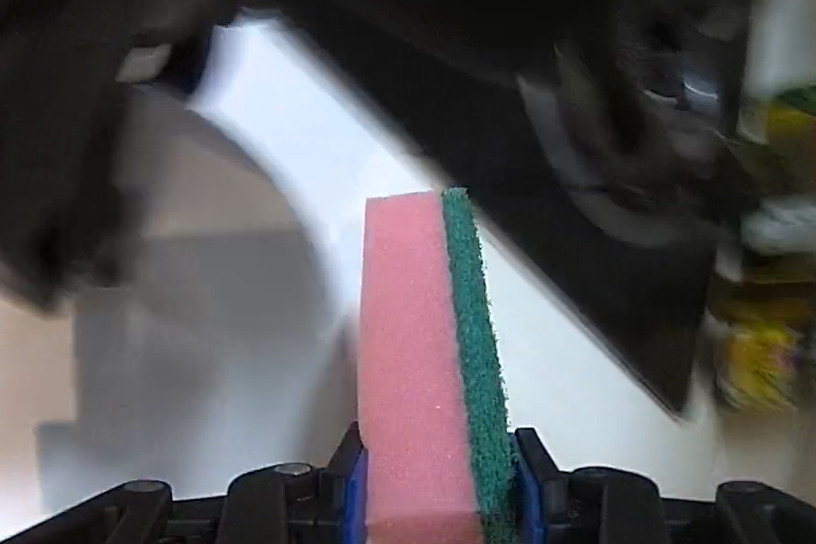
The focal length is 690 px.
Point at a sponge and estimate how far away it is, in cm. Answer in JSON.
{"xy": [434, 413], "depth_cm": 12.6}
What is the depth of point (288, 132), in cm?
28.7
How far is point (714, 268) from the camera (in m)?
0.525
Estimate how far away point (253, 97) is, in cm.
27.5
